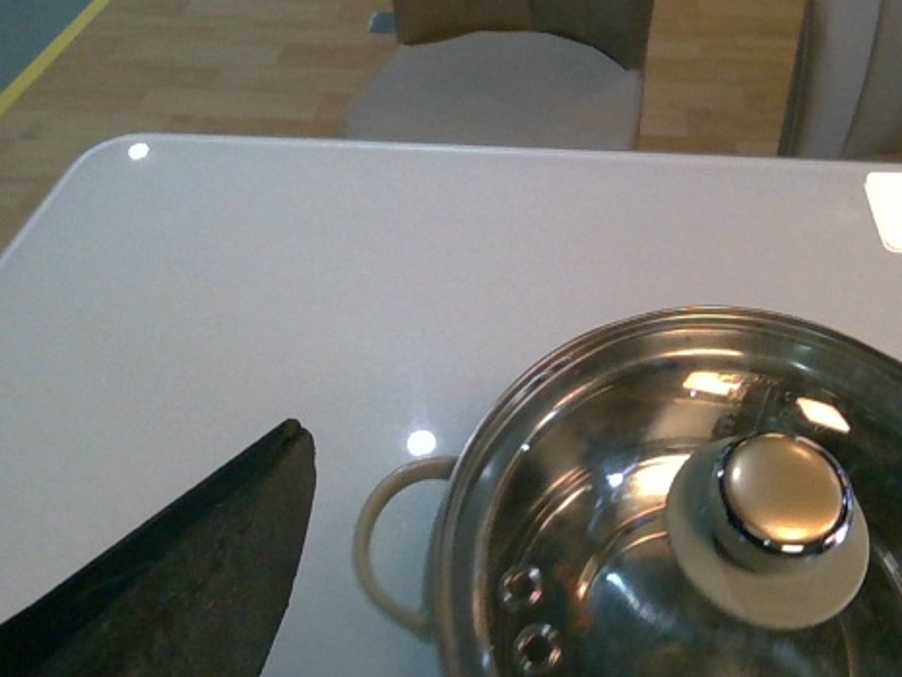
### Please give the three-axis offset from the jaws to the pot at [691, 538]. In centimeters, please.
4 cm to the right, 13 cm down and 11 cm forward.

